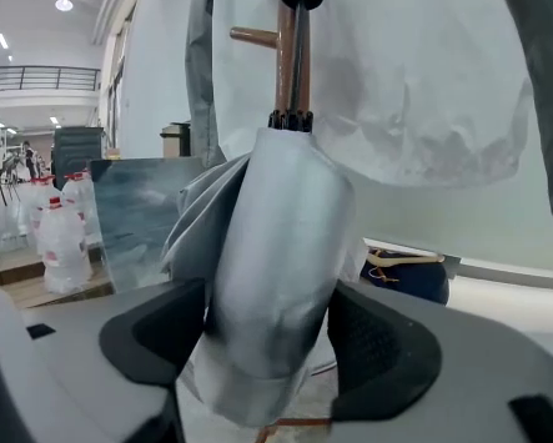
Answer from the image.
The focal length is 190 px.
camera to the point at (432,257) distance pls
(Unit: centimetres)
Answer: 59.6 cm.
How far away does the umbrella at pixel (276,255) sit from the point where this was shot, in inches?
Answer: 2.8 in.
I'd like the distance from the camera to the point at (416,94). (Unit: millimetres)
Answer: 87 mm.
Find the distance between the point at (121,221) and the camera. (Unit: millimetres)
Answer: 487 mm.
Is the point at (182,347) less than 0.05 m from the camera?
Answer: No.
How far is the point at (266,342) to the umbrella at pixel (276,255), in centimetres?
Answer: 4.2 cm.
